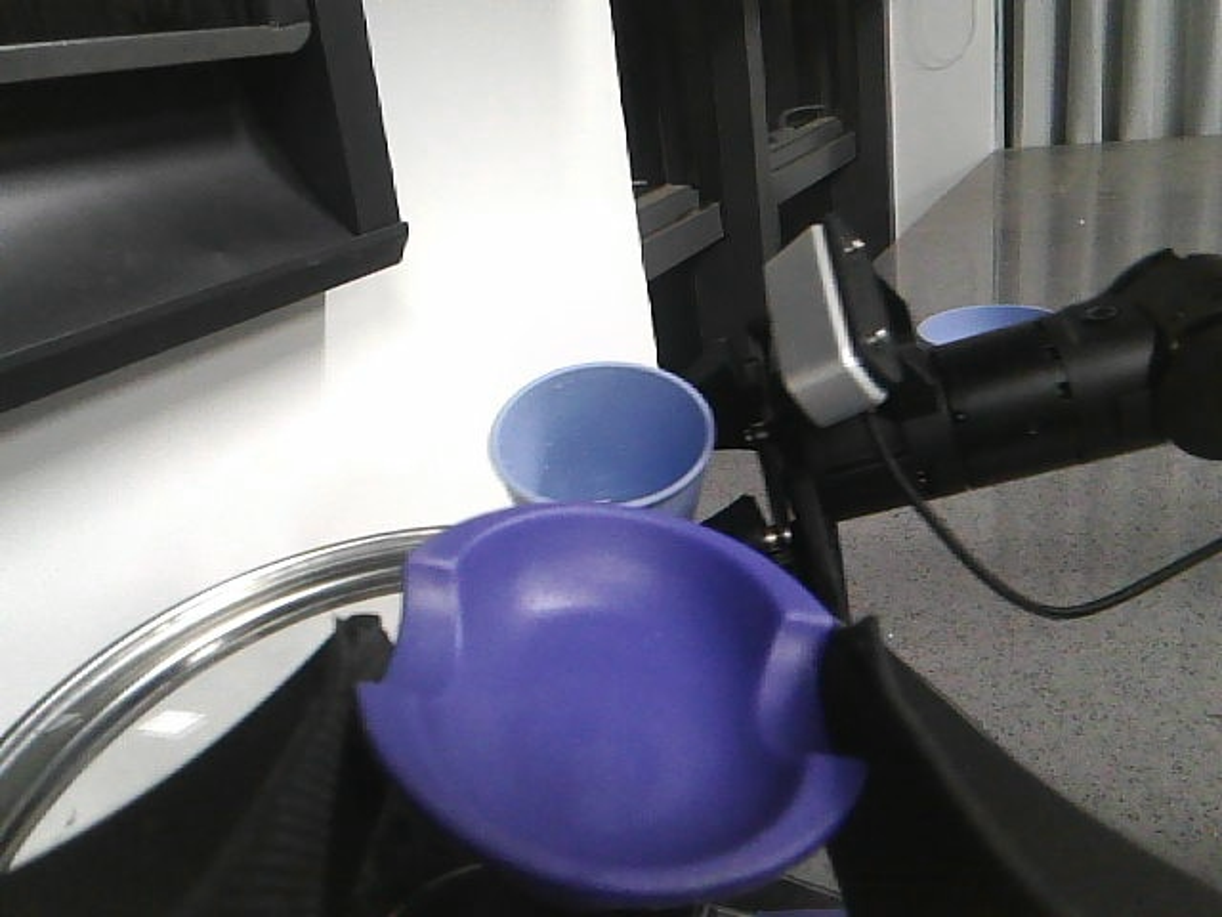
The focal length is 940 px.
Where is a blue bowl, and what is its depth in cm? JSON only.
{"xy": [596, 702], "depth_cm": 11.7}
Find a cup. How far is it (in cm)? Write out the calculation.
Location: (596, 430)
Edges: (492, 427), (713, 444)
Span in pixels = √((713 − 492)² + (444 − 427)²) = 222 px
Physical span ≈ 8.7 cm
Distance = focal length × physical span / span in pixels = 940 × 8.7 / 222 = 36.8 cm
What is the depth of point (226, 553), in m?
0.530
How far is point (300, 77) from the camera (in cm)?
47.9
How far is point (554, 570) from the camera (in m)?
0.131
